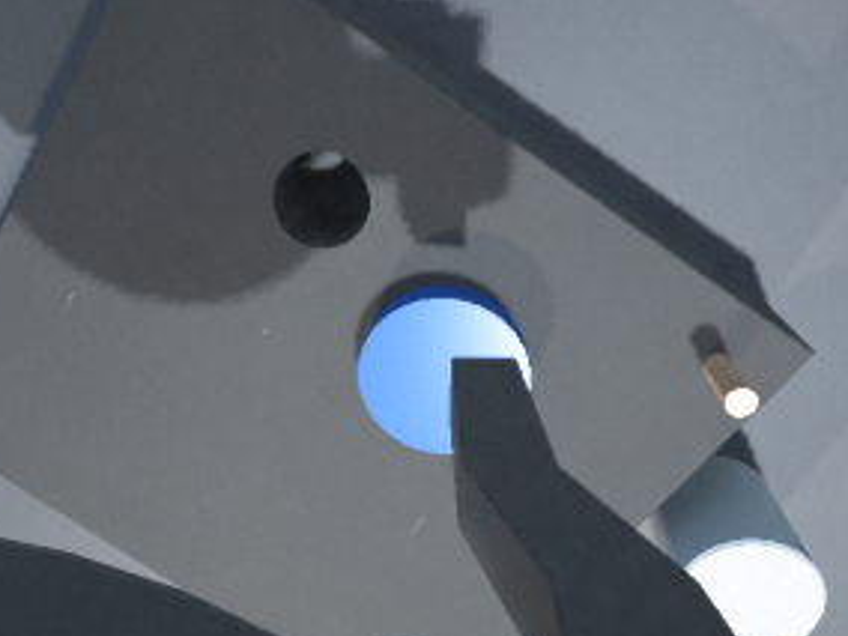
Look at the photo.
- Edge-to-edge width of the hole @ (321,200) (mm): 20 mm
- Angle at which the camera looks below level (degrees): 67 degrees
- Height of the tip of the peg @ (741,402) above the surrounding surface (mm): 15 mm
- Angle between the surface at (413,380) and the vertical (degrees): 90 degrees
